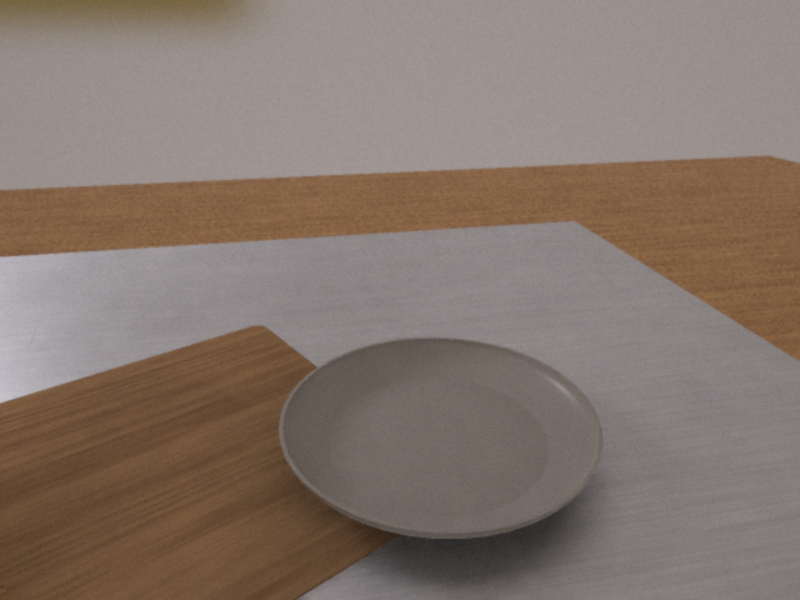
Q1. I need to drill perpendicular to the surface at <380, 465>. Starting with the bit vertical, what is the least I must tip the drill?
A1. 0°

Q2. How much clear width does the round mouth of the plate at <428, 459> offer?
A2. 15.5 cm

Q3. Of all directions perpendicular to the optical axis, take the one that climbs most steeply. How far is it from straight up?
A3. 24°

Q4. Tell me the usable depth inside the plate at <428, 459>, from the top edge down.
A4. 1.5 cm

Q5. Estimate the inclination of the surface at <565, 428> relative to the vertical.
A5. 66°

